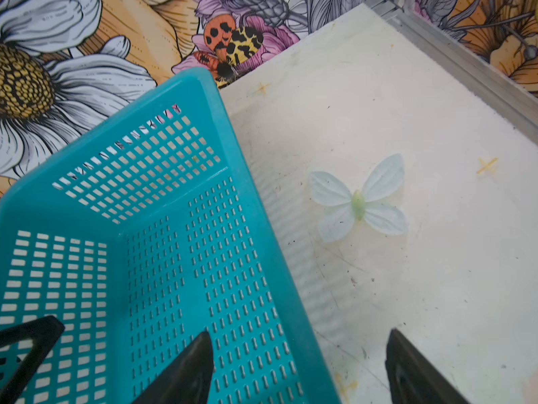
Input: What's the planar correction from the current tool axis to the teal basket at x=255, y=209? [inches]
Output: Left: 1.2 in and up: 0.9 in.
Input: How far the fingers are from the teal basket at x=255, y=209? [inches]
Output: Around 3.1 in.
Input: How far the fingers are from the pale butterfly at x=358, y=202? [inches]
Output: Around 6.5 in.
